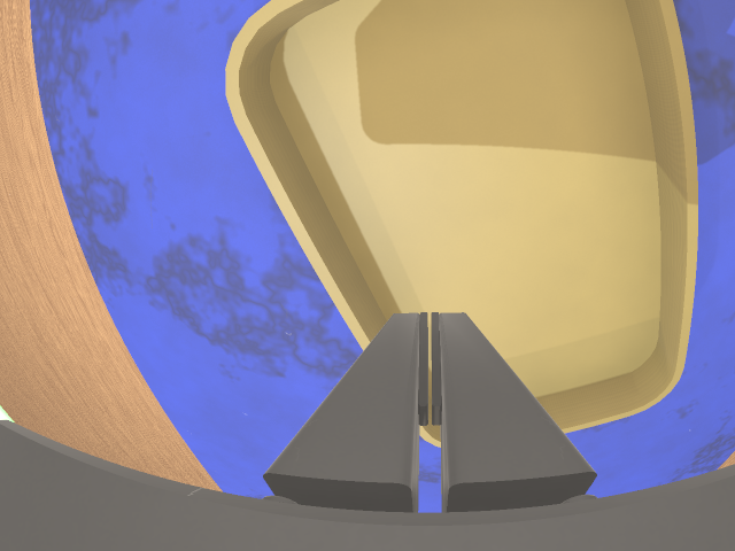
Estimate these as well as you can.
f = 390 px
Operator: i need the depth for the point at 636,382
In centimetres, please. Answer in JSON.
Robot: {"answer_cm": 20.1}
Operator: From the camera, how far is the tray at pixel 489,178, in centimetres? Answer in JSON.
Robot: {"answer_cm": 16.1}
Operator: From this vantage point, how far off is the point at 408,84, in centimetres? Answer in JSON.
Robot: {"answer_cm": 14.5}
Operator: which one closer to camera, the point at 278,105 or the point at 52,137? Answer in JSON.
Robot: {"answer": "point at 278,105"}
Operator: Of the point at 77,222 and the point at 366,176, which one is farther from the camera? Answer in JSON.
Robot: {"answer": "point at 77,222"}
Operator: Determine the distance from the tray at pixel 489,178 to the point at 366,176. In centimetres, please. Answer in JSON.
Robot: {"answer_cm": 5.5}
